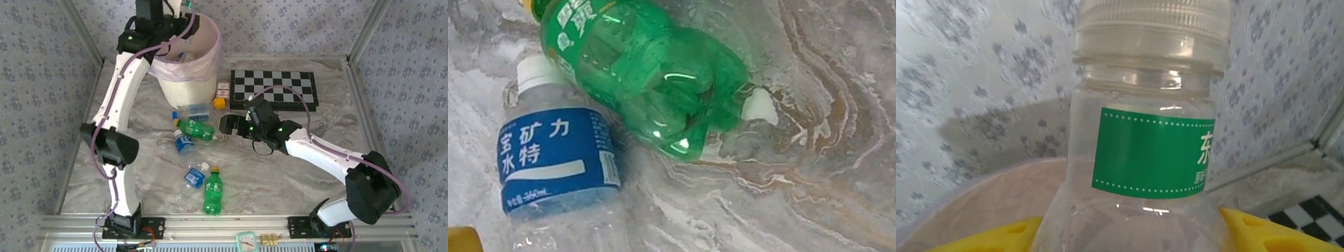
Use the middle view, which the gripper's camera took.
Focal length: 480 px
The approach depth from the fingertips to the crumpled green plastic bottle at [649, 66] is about 13 centimetres.
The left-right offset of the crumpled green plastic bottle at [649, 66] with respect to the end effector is 3 centimetres left.
